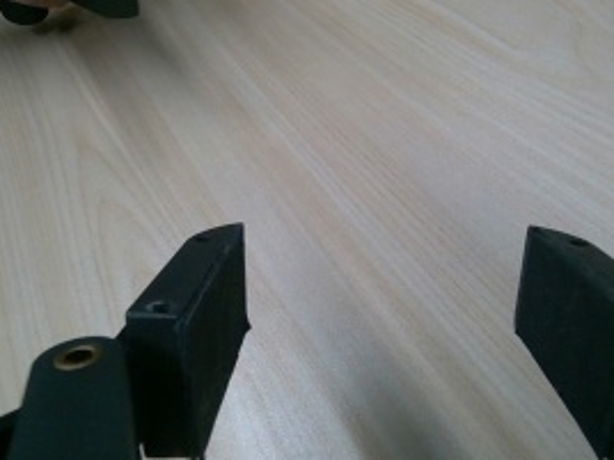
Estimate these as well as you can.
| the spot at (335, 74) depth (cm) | 20 |
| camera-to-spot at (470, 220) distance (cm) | 15 |
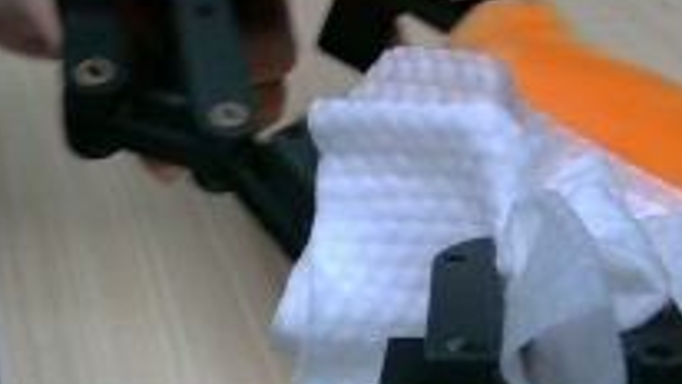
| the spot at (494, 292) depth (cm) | 8 |
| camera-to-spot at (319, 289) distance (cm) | 10 |
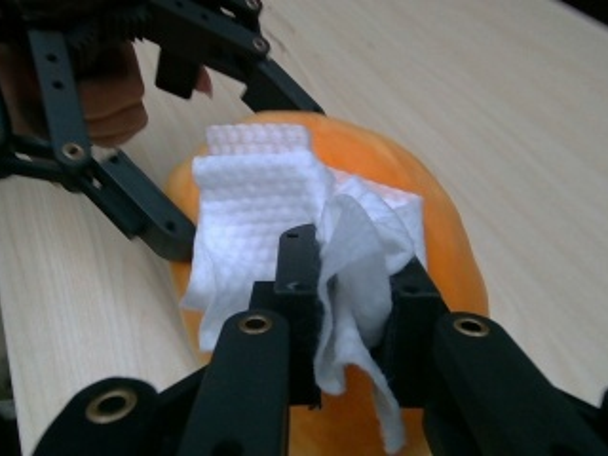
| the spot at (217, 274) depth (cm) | 10 |
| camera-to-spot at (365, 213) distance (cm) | 9 |
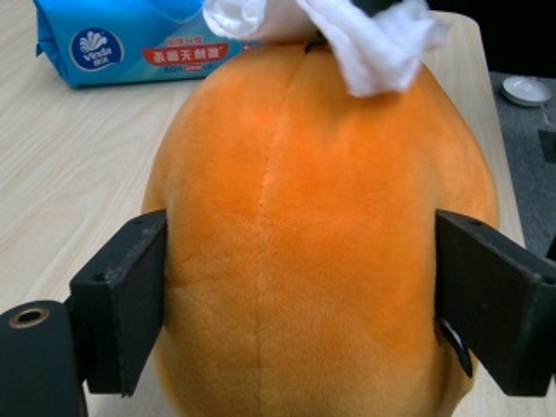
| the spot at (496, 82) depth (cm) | 148 |
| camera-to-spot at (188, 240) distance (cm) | 8 |
